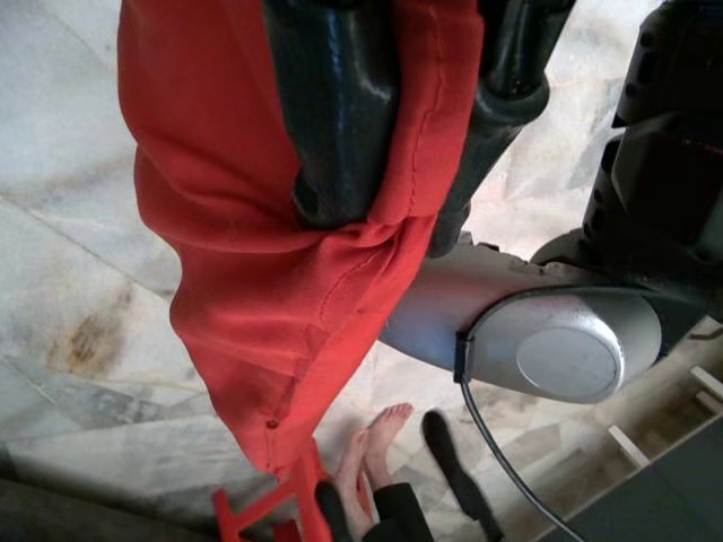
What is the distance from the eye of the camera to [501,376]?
10.68 inches

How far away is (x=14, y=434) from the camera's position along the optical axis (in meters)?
0.934

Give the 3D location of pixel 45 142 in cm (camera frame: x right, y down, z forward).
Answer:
(-50.2, -20.1, 69.1)

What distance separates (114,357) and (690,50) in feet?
3.364

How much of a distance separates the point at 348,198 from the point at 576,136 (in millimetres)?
1090

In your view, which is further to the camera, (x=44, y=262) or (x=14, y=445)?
(x=14, y=445)

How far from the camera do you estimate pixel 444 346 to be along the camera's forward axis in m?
0.276

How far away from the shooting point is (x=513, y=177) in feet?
3.313

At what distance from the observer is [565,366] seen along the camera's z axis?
250 millimetres

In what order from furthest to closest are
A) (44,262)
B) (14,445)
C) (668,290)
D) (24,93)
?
(14,445) → (44,262) → (24,93) → (668,290)

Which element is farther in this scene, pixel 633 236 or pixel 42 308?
pixel 42 308

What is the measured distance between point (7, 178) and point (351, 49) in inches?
34.01

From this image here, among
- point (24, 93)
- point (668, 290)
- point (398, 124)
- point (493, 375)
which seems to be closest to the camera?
point (398, 124)

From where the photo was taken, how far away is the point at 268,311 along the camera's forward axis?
0.098 meters

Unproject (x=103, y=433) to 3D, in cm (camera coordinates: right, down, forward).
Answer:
(-59.9, 37.0, 101.0)

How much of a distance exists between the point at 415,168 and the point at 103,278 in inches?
36.16

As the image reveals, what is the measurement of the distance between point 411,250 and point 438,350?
21.9 cm

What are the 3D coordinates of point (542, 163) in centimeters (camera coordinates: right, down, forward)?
(40.1, -24.4, 101.2)

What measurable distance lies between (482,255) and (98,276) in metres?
0.792

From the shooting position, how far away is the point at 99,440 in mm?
1017

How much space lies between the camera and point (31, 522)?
2.849ft

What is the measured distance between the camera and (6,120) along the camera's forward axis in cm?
65.9

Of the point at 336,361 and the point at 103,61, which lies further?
the point at 103,61
